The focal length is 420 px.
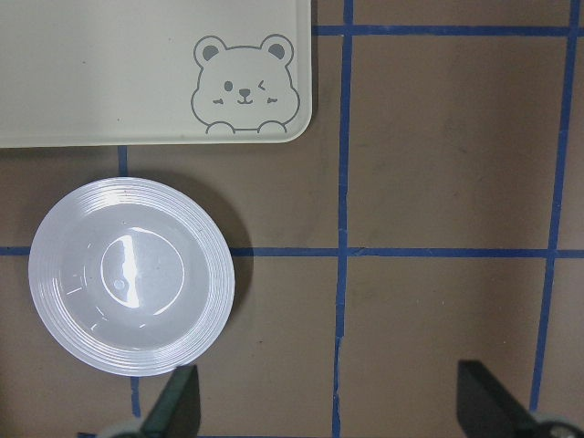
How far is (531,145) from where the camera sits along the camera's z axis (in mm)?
460

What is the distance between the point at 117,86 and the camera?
1.477ft

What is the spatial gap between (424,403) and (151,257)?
1.212ft

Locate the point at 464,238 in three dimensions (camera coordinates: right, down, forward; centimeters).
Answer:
(18.9, 2.5, 47.8)

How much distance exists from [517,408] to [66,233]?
0.461 metres

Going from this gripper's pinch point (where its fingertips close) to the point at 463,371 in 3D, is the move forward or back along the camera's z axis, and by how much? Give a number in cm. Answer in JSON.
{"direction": "back", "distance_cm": 1.8}

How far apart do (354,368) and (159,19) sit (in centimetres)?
44.6

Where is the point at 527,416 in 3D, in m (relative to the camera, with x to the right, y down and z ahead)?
(0.062, 0.054, 0.113)

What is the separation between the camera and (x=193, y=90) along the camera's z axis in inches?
17.73

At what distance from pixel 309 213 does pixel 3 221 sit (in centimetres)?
34.8

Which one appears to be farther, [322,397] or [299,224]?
[322,397]

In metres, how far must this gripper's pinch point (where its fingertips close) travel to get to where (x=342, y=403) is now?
0.394

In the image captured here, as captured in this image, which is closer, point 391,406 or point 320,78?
point 320,78

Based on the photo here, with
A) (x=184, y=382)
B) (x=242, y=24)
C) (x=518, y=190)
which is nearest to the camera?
(x=184, y=382)

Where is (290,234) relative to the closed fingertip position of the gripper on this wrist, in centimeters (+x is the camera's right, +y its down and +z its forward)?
(-1.9, -3.9, 31.9)

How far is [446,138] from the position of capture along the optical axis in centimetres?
45.9

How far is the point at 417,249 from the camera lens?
480 millimetres

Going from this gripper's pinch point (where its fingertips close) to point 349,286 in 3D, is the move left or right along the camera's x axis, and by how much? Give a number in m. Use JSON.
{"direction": "right", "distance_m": 0.049}

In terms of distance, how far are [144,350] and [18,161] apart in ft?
0.833

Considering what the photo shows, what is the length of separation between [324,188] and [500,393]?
358mm

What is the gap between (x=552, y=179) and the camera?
466mm

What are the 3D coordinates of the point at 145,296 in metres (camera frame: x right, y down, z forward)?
(-0.176, 0.093, 0.488)

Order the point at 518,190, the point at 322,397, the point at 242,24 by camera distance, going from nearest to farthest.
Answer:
the point at 242,24, the point at 518,190, the point at 322,397

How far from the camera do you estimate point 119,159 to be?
46.4 centimetres

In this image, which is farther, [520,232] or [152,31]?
[520,232]

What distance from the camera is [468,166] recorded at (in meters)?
0.464

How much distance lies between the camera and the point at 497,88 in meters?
0.450
